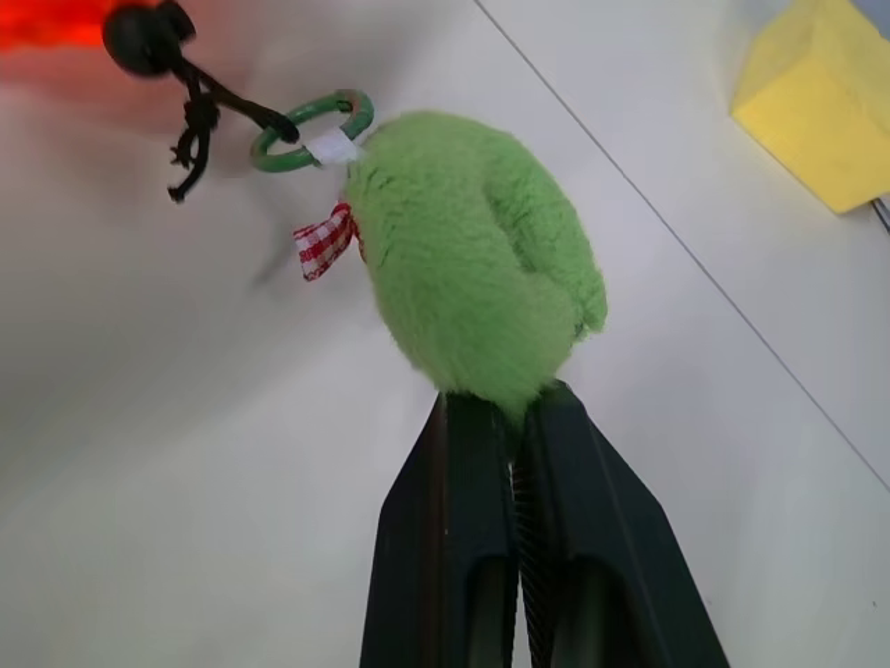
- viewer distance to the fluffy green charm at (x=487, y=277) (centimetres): 8.2
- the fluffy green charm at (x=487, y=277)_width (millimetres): 48
